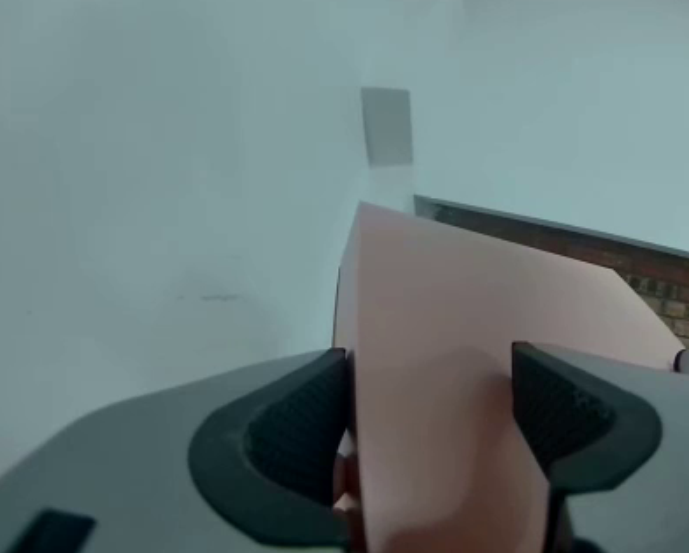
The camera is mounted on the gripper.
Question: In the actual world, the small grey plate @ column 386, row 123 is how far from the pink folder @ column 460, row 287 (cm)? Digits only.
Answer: 68

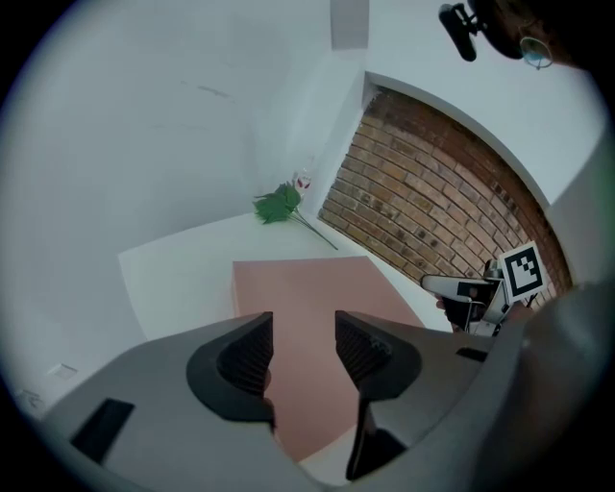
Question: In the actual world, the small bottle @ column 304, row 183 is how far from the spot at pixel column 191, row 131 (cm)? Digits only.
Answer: 37

